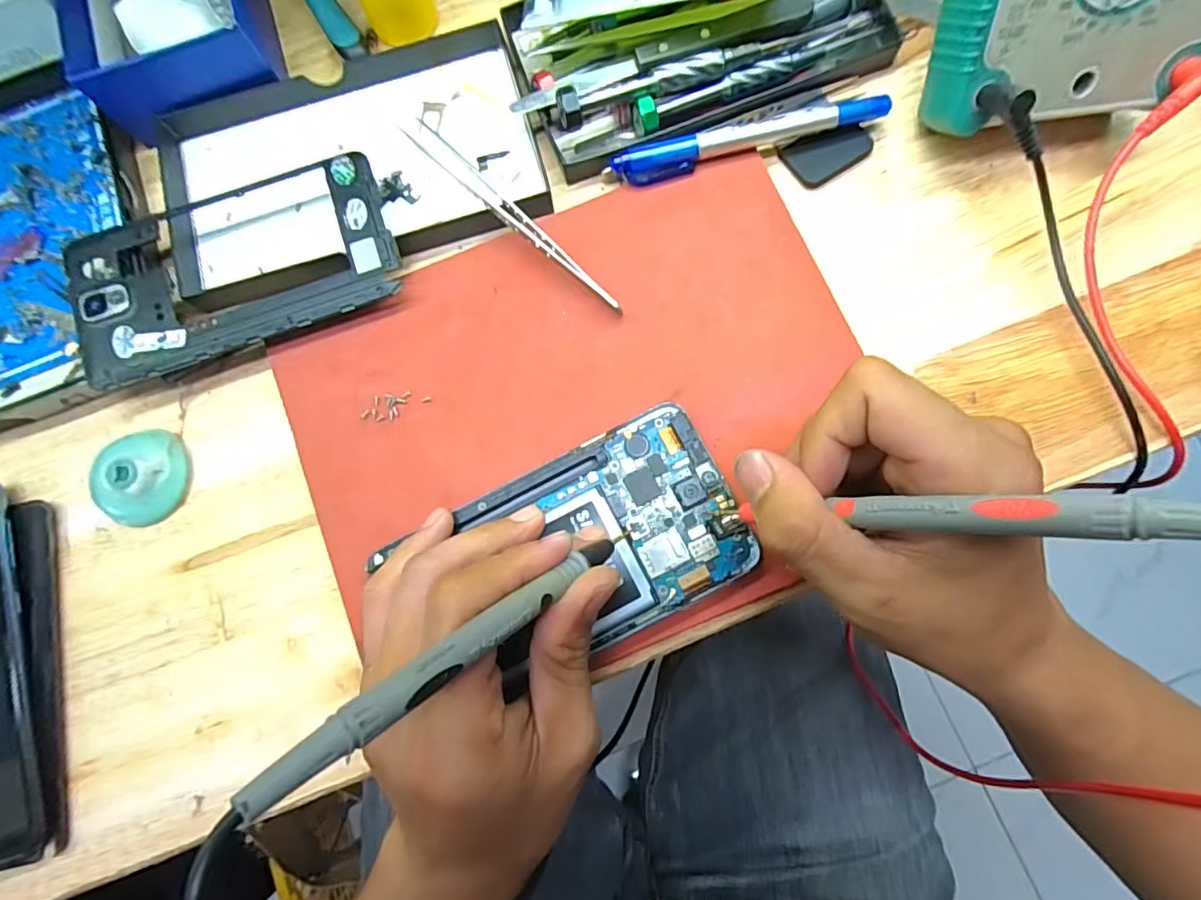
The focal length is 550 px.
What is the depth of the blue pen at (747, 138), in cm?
25.5
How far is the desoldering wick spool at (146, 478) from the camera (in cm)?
24.6
